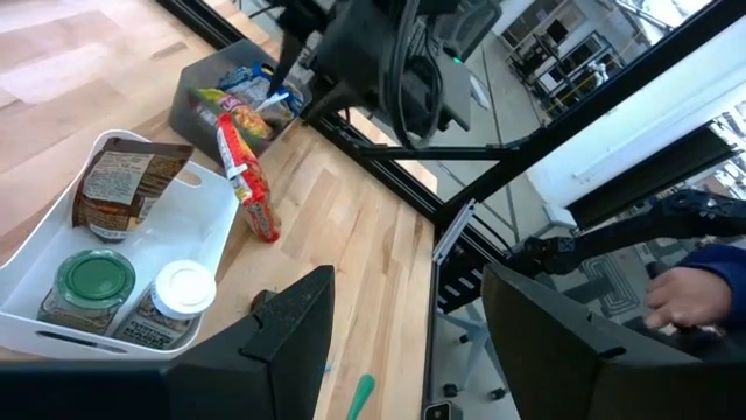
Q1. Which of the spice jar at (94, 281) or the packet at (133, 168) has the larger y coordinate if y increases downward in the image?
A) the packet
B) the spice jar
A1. B

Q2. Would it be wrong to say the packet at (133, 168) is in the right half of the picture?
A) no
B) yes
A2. B

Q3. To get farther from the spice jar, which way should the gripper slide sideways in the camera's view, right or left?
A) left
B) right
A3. B

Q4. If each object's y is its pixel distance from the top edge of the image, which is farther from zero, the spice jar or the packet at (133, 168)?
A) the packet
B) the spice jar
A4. B

